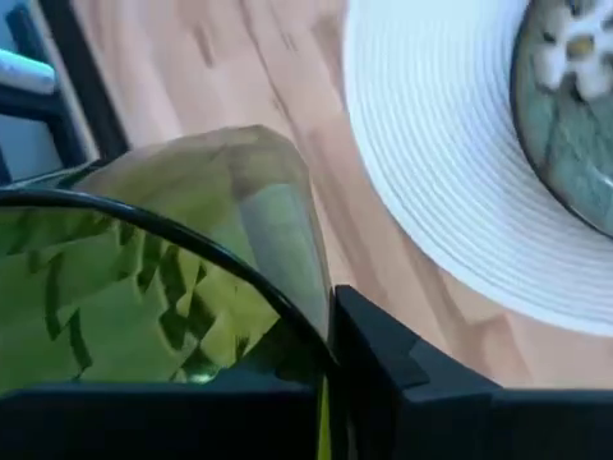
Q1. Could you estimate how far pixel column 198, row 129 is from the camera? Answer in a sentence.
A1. I'd say 34.0 cm.

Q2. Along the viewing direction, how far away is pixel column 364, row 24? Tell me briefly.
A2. Approximately 29.2 cm.

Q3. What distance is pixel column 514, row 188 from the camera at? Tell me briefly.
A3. 27.2 cm from the camera.

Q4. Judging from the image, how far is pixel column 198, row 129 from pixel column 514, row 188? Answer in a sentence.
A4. It comes to 24.1 cm.

